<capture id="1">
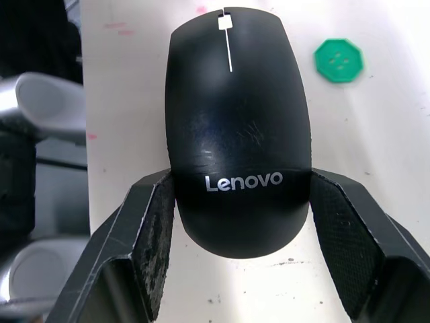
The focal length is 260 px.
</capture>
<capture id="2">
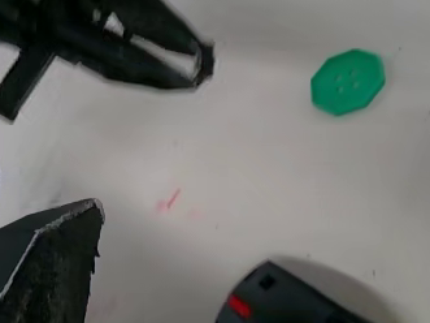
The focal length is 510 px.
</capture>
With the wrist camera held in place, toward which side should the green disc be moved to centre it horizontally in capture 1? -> left
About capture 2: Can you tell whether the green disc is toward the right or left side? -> right
